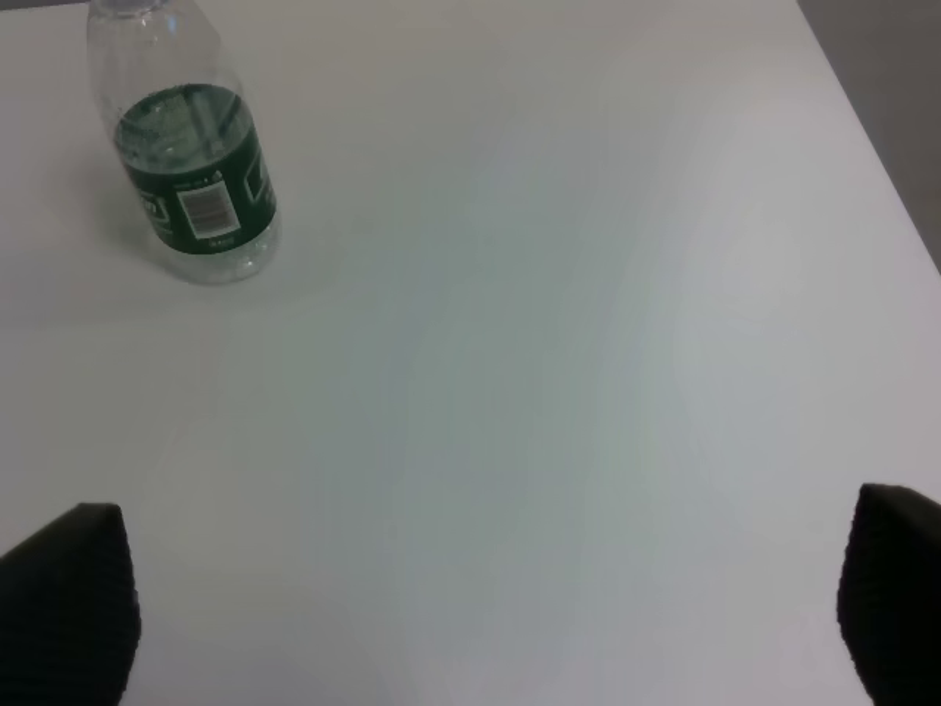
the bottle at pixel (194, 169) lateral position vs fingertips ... Left by 12 centimetres.
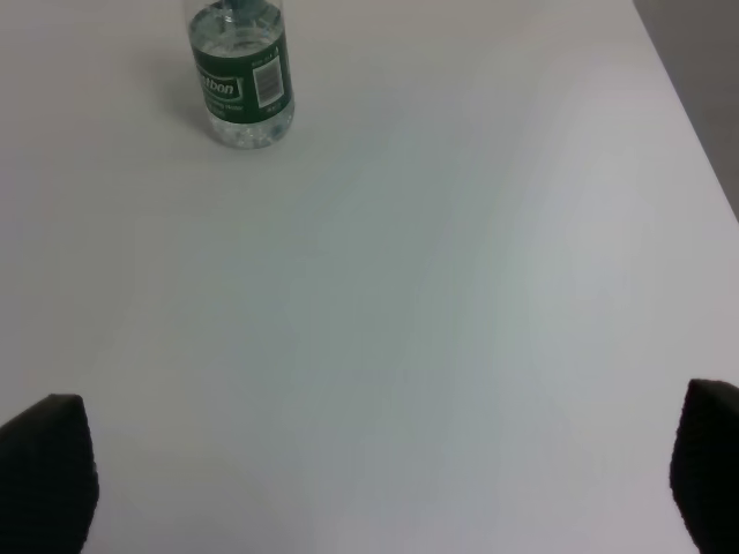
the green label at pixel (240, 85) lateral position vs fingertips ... Left by 8 centimetres.
